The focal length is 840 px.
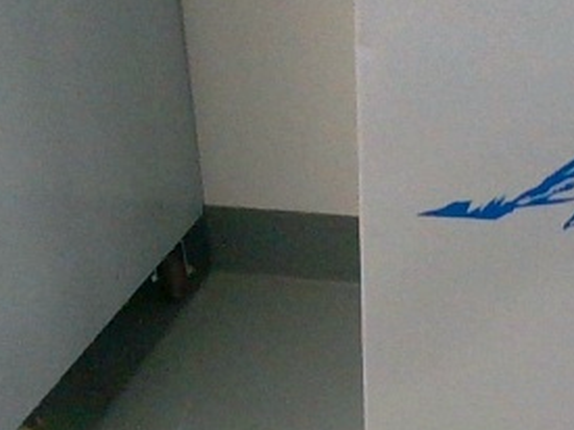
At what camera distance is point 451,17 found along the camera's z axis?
41.8 cm

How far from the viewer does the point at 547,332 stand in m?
0.468

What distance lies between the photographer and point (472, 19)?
0.415 meters

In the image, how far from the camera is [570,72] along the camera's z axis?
40.7 centimetres

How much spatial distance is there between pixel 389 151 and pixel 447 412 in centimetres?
17.6

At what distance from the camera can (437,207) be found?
45.9 cm

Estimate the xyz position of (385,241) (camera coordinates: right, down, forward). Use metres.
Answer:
(0.056, 0.015, 0.478)

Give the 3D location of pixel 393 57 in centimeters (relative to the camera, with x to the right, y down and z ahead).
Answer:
(5.5, -7.9, 43.4)

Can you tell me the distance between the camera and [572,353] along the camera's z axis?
0.469 m

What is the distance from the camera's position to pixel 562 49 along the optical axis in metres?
0.405

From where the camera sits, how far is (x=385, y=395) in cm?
52.4

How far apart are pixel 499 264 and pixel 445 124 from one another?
0.086 meters

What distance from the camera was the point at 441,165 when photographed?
17.65 inches

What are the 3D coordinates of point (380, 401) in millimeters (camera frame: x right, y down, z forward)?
(60, 120, 528)
